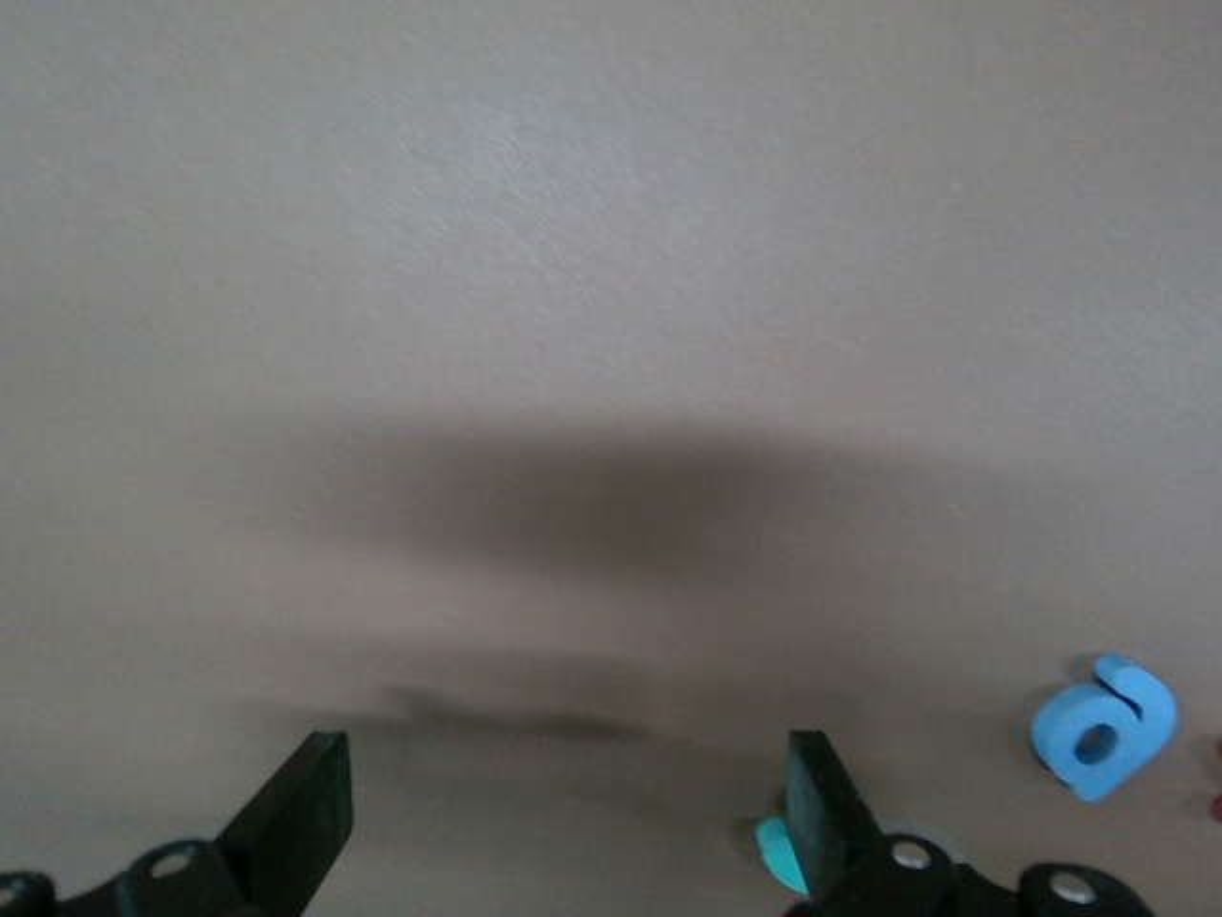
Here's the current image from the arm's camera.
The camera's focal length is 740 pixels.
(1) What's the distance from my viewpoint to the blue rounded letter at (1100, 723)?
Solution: 17.8cm
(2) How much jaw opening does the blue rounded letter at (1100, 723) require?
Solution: 3.4cm
